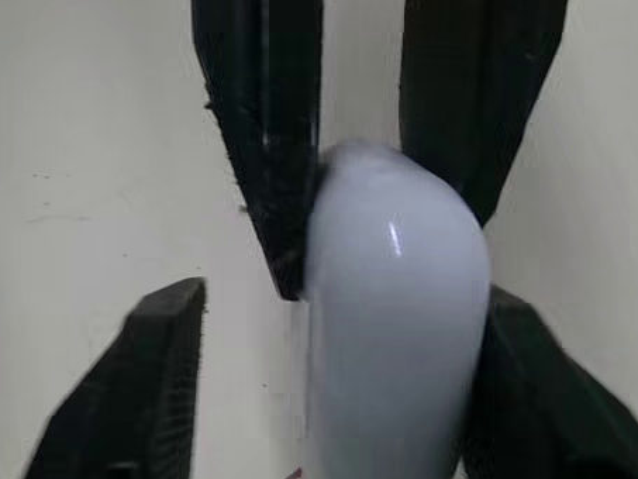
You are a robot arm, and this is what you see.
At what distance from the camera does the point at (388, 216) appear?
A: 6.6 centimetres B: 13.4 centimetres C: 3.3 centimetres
A: 6.6 centimetres
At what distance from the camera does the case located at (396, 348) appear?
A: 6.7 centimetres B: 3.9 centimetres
A: 6.7 centimetres
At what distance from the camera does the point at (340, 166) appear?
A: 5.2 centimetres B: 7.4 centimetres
B: 7.4 centimetres
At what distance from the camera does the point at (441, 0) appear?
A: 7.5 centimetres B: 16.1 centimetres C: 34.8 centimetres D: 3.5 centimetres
A: 7.5 centimetres
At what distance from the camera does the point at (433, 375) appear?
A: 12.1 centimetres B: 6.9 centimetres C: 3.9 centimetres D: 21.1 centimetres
B: 6.9 centimetres
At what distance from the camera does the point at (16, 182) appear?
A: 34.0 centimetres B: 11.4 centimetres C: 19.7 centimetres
C: 19.7 centimetres
